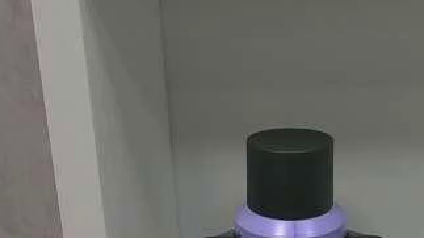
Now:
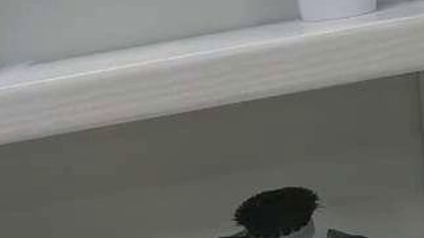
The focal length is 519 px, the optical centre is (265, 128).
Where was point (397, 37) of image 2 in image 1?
out of view
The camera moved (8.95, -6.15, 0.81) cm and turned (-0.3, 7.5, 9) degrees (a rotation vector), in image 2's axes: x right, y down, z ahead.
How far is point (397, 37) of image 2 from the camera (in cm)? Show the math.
Match in image 1: out of view, so can't triangulate
Depth by eye ≈ 16.7 cm
